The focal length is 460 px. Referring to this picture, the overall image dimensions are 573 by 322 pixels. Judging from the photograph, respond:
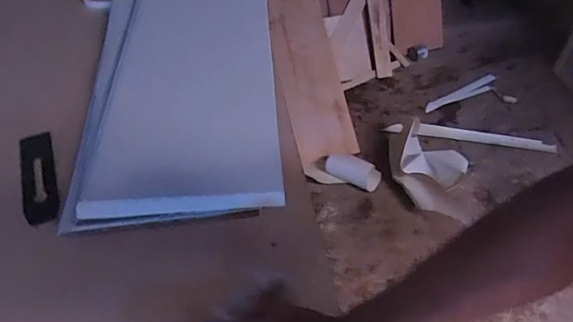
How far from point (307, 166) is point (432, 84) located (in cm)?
82.6

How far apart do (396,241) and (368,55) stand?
3.172ft

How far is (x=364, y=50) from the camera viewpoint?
217.3 centimetres

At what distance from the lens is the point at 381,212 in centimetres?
165.0

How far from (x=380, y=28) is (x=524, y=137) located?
0.828m

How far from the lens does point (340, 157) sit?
176.3 cm

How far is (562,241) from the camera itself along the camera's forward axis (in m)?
0.354

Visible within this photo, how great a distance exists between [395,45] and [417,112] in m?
0.429

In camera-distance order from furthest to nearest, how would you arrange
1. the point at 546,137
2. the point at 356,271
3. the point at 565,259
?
the point at 546,137, the point at 356,271, the point at 565,259

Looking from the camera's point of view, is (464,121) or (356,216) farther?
(464,121)

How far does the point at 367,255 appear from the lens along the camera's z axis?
1562 mm

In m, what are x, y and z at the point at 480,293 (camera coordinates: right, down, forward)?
(0.164, 0.112, 0.388)

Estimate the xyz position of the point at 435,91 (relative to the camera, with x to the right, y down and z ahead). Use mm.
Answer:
(705, -328, 2167)

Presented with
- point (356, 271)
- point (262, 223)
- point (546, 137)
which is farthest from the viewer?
point (546, 137)

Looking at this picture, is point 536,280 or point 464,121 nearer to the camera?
point 536,280

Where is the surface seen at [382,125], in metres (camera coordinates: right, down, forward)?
(0.428, -0.157, 2.036)

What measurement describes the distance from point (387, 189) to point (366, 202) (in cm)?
9.2

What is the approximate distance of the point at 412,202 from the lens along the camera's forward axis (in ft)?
5.417

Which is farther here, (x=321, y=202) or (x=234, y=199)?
(x=321, y=202)

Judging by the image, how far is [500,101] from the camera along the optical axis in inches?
82.14

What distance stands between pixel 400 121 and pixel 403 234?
61.6 centimetres

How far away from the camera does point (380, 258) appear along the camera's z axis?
5.106ft

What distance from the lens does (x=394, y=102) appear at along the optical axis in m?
2.122
